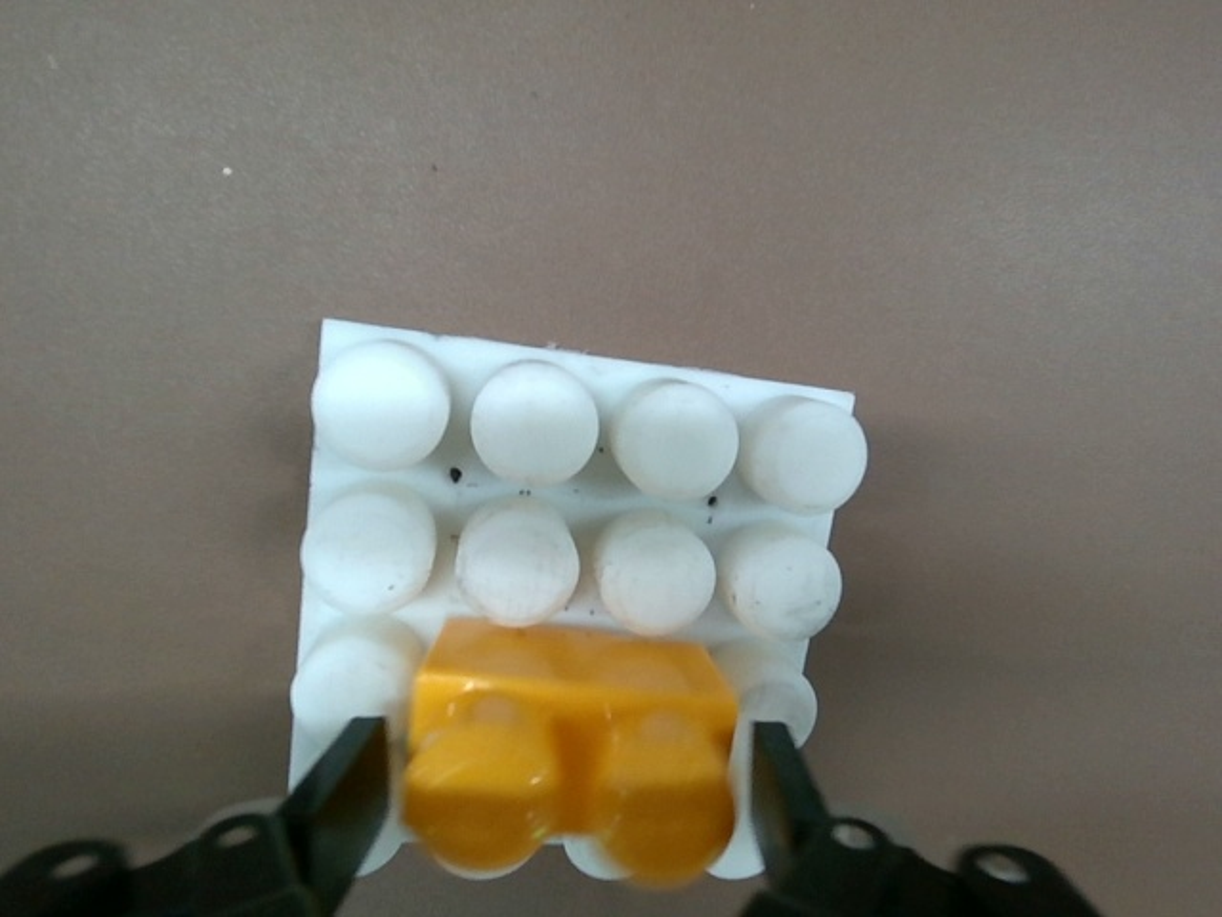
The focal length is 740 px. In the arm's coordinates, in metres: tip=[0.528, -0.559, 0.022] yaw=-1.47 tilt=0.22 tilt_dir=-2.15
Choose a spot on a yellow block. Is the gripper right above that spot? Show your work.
Yellow block: pixel (548, 730)
Spot straight below the gripper: (570, 746)
Error right in the picture: about -0.005 m
Error up in the picture: about 0.018 m
Picture right, in the arm's axes = (cos(yaw), sin(yaw)) = (cos(-1.47), sin(-1.47)) = (0.101, -0.995)
Picture up, in the arm's axes = (-sin(yaw), cos(yaw)) = (0.995, 0.101)
Move = error right * picture right + error up * picture up = -0.005 * (0.101, -0.995) + 0.018 * (0.995, 0.101) = (0.017, 0.007) m
Goal = tip + move = (0.528, -0.559) + (0.017, 0.007) = (0.545, -0.552) m
Length of the move = sqrt(0.017^2 + 0.007^2) = 0.018 m
Lined up (within 0.02 m)? 0.018 < 0.02, so yes
